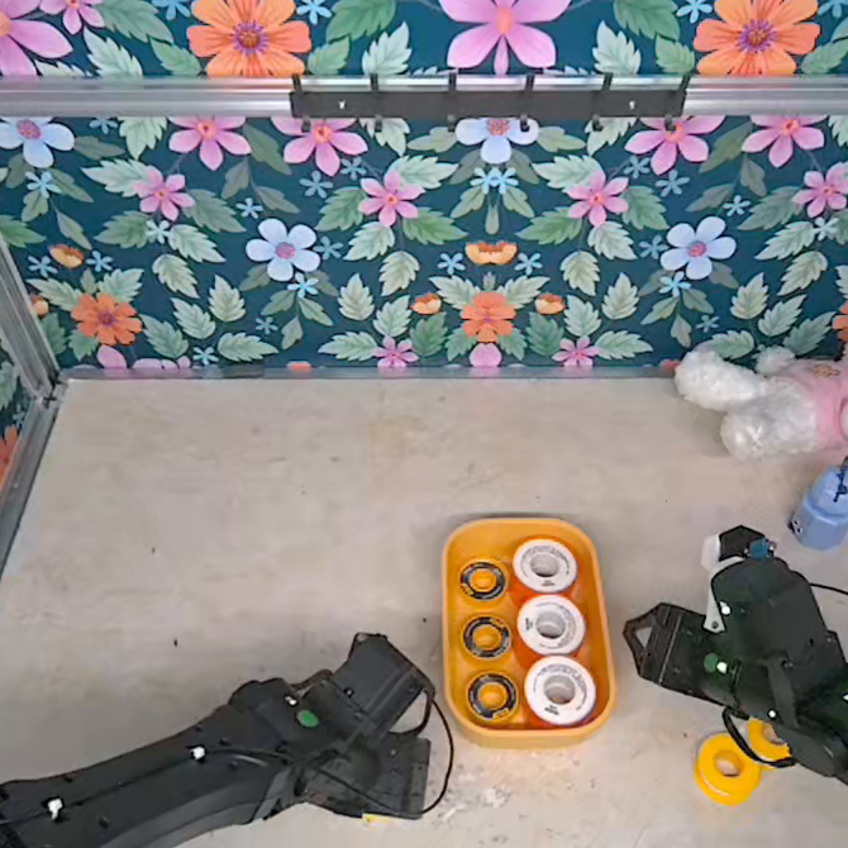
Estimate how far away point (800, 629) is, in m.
0.64
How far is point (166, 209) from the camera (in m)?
1.07
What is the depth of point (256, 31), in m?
0.91
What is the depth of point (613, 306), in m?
1.19
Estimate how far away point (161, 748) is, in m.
0.55
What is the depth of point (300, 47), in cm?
92.4
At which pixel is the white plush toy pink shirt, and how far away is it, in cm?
(772, 404), 105.7 cm
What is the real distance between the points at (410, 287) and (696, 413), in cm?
39.1
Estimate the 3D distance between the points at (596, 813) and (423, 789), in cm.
19.2
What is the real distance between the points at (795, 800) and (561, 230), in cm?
66.3
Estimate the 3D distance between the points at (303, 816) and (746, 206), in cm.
82.1
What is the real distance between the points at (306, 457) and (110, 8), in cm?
52.1
